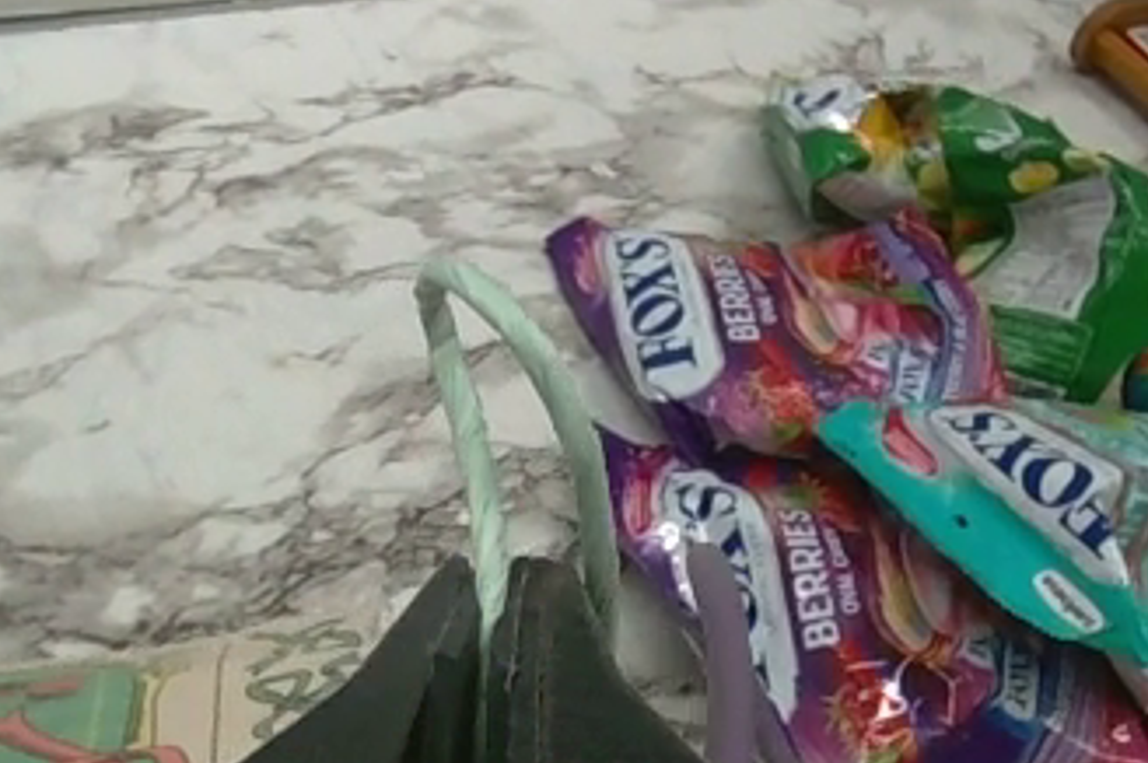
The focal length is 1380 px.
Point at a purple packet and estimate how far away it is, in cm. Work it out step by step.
Location: (743, 341)
Opposite edges: (590, 338), (989, 333)
Span in pixels = sqrt((989 - 590)^2 + (338 - 333)^2) = 399 px
Physical span ≈ 14.4 cm
Distance from the camera = focal length * physical span / span in pixels = 1380 * 14.4 / 399 = 49.8 cm
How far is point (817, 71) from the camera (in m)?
0.68
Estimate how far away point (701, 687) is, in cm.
42.6
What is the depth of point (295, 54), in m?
0.61
